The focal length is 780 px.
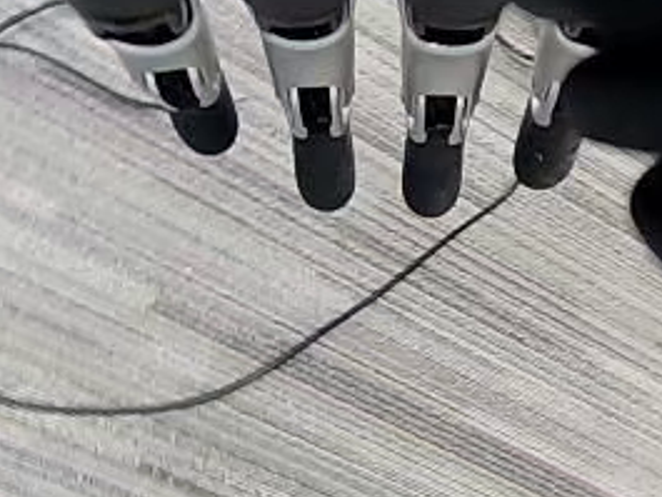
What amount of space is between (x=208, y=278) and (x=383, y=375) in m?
0.17

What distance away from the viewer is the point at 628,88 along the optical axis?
6.3 centimetres

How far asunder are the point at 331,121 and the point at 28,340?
50.3 centimetres

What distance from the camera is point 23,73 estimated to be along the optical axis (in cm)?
65.9

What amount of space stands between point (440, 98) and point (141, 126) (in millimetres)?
555

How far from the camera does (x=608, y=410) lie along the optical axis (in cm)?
74.5

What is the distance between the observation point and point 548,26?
10.7 centimetres

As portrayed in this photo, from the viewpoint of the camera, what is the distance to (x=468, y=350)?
0.71m

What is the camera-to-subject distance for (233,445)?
0.62 m

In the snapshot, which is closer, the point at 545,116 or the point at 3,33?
the point at 545,116

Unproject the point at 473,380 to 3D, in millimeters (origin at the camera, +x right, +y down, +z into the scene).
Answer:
(132, 124, 704)

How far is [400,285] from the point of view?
0.71m

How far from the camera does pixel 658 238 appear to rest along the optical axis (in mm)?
70

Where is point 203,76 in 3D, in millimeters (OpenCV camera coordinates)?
(-24, -33, 159)

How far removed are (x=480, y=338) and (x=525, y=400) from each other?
74mm

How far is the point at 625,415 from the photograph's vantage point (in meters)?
0.75

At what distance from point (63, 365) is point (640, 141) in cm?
59.4

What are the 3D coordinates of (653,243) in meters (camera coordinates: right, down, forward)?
(0.031, 0.000, 0.072)

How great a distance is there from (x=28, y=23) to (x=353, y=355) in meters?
0.38
